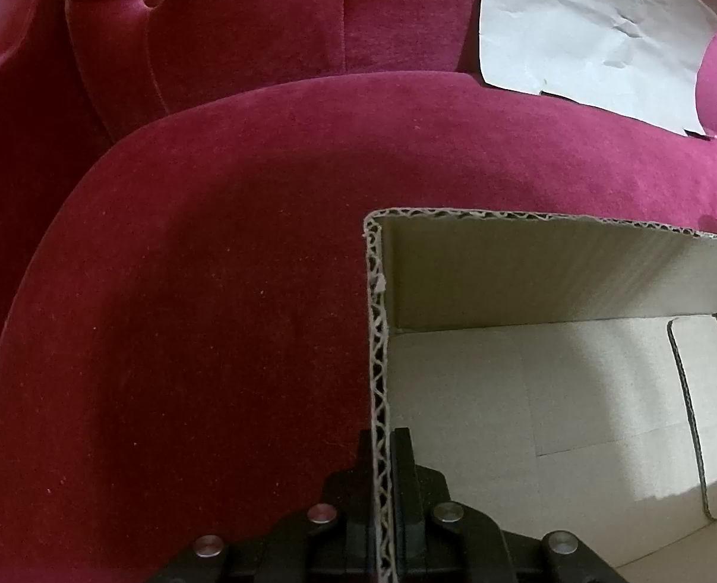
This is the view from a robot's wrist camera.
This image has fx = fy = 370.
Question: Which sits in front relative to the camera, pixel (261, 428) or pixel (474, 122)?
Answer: Pixel (261, 428)

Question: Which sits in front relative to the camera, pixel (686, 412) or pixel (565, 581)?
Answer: Pixel (565, 581)

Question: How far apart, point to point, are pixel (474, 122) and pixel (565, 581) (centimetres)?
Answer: 26.0 centimetres

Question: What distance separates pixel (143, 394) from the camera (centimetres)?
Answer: 14.0 centimetres

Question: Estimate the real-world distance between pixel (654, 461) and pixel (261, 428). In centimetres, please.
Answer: 16.9 centimetres

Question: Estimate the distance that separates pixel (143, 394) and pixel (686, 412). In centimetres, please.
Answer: 25.7 centimetres

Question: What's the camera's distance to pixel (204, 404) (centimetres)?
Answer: 13.5 centimetres

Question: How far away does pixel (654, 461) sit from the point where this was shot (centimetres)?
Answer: 10.5 centimetres

